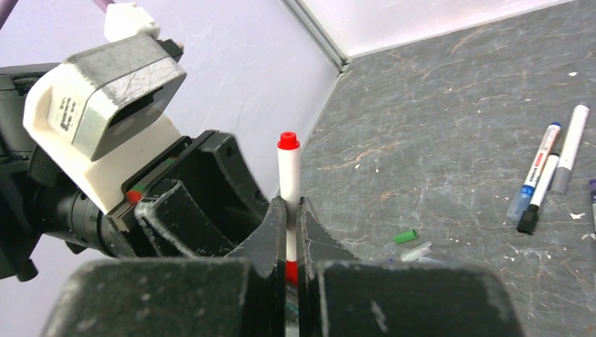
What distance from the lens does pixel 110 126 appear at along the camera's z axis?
119mm

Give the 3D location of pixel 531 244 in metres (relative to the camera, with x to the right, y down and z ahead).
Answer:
(0.254, 0.081, 0.324)

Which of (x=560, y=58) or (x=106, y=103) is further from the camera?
(x=560, y=58)

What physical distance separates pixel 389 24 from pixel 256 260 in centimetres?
73.8

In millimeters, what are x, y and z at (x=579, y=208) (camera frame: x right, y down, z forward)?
(295, 40, 314)

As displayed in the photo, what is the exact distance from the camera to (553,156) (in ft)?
1.140

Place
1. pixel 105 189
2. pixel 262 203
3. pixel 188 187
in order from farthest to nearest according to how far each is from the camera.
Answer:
pixel 262 203 > pixel 188 187 > pixel 105 189

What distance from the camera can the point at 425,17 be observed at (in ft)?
2.053

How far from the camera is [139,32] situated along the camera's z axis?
125 mm

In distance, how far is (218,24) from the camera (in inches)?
25.52

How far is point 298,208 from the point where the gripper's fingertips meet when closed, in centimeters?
2.1

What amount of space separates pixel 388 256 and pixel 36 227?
38.8 cm

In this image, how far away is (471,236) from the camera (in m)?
0.369

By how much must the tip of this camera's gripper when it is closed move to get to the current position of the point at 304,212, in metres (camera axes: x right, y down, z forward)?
(0.005, 0.000, -0.029)

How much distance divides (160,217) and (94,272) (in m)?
0.104

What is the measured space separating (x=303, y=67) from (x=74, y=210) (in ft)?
2.312

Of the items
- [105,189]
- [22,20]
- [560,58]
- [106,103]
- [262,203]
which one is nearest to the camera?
[106,103]

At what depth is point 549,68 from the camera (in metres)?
0.418

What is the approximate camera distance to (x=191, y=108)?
63.2 centimetres

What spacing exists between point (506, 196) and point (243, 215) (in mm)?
344

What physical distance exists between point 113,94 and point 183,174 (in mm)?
59

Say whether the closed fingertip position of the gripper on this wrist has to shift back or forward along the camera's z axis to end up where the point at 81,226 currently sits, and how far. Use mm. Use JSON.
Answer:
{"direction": "forward", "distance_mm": 32}

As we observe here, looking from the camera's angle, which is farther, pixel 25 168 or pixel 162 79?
pixel 25 168

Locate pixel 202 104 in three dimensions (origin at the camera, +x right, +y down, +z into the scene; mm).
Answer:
(-200, -137, 645)

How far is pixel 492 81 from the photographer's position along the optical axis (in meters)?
0.470

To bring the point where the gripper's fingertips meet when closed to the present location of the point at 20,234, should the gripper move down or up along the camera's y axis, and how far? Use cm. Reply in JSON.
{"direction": "down", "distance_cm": 2.3}

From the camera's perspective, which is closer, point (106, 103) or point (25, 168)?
point (106, 103)
